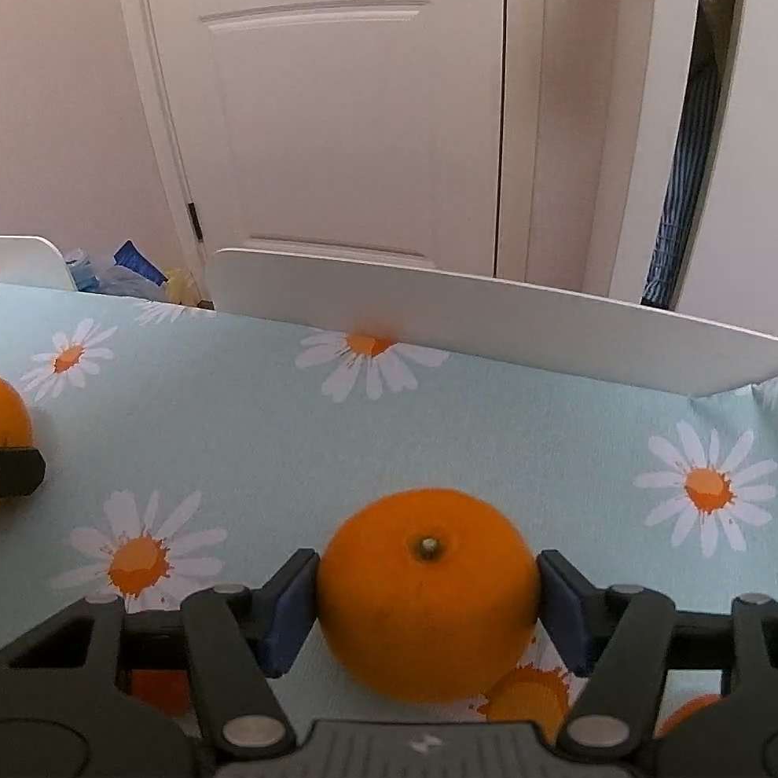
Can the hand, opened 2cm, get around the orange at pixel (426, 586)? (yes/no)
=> no
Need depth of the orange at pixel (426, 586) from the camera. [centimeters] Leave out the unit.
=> 11.9
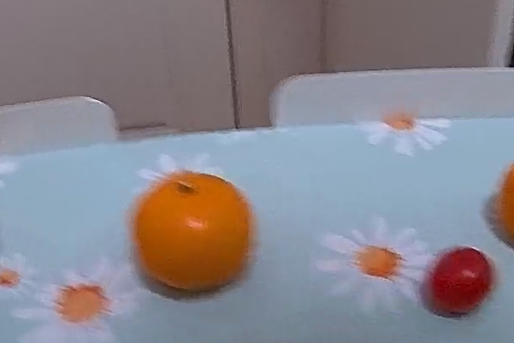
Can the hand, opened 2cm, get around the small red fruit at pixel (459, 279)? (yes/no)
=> no
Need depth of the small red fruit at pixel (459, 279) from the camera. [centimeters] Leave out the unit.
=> 28.9
